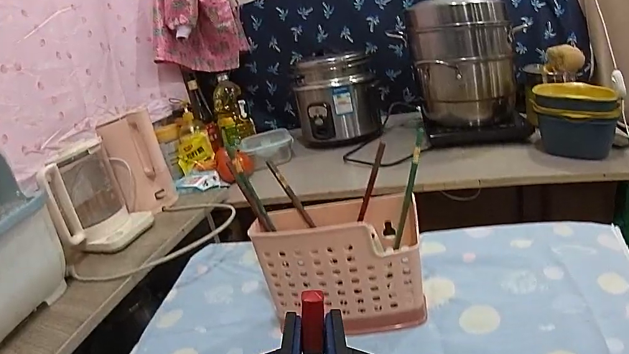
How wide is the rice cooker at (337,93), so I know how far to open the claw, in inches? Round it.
about 9 in
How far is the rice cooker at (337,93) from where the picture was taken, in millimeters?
about 1005 mm
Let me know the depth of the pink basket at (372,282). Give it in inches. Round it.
about 17 in
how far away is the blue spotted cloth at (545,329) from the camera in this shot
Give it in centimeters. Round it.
about 37 cm
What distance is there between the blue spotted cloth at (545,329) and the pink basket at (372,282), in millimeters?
about 212 mm
